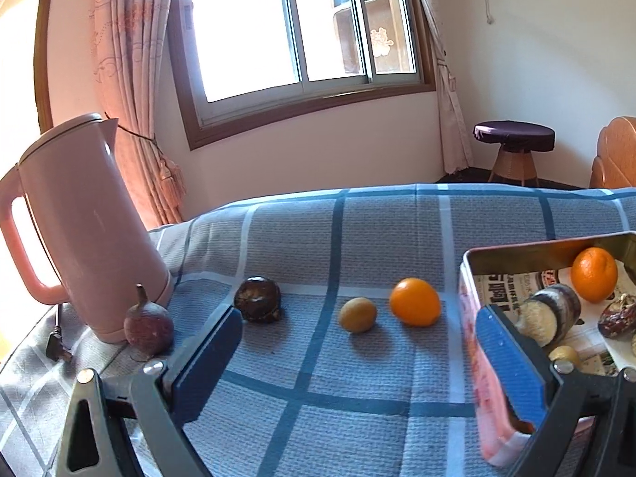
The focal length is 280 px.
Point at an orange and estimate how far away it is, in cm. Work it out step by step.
Position in the image: (413, 301)
Opposite edges: (399, 319), (432, 287)
Span in the image = √((432 - 399)² + (319 - 287)²) = 46 px
True span ≈ 3.4 cm
Depth = focal length × true span / span in the image = 280 × 3.4 / 46 = 20.7 cm
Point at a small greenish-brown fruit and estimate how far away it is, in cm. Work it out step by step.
Position in the image: (356, 317)
Opposite edges: (338, 315), (376, 315)
Span in the image = 376 - 338 = 38 px
True span ≈ 2.8 cm
Depth = focal length × true span / span in the image = 280 × 2.8 / 38 = 20.6 cm
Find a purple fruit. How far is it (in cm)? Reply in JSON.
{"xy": [147, 325], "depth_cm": 18.1}
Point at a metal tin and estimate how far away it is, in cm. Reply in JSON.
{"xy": [494, 429], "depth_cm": 10.0}
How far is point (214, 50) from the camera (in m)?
0.892
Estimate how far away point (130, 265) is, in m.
0.224
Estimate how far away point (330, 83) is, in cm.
136.5
